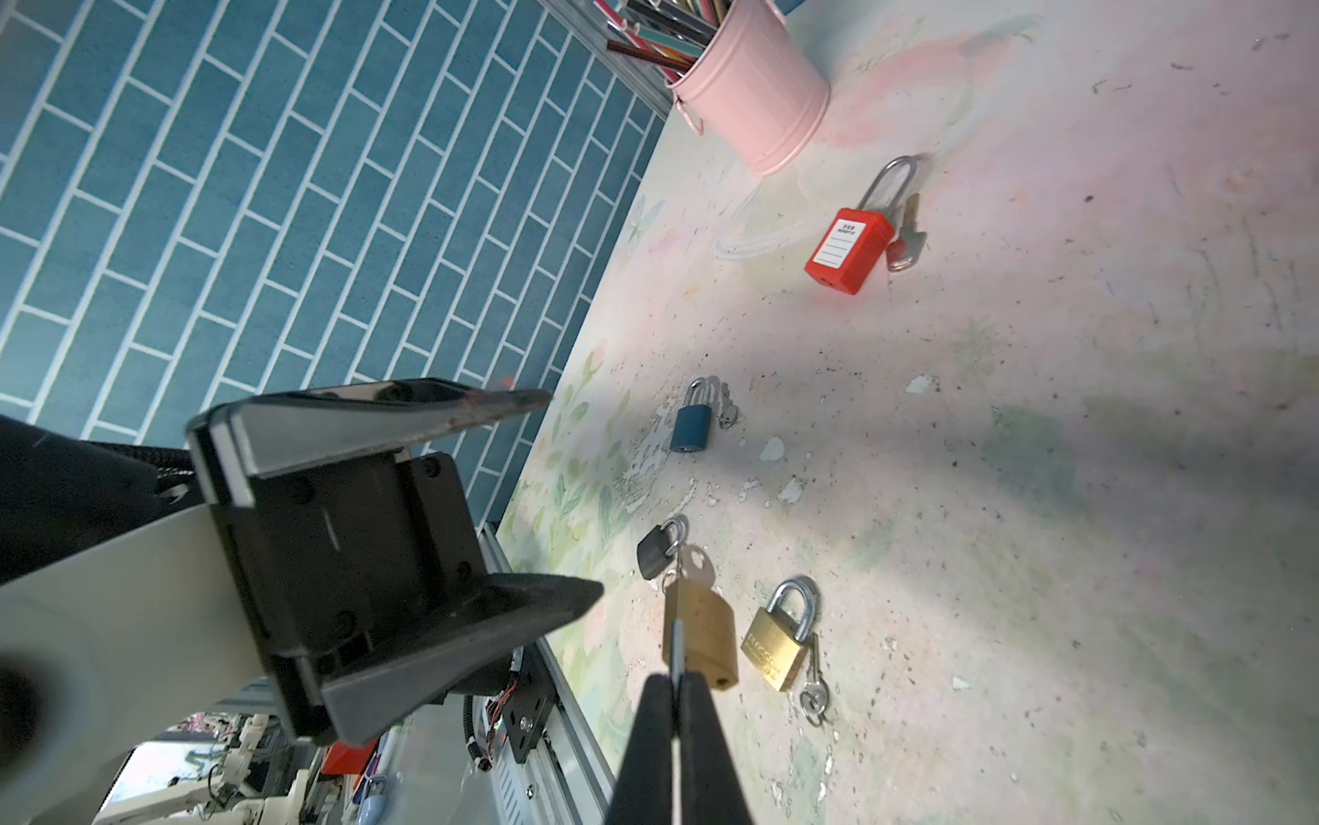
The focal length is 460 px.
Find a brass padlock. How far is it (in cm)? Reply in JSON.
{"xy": [776, 643], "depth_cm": 25.7}
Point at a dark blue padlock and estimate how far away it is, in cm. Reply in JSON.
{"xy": [698, 405], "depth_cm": 38.7}
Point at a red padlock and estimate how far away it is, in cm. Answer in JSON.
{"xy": [863, 230], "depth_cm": 29.7}
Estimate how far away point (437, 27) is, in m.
0.627
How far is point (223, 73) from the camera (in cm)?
53.1
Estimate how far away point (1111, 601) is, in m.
0.167
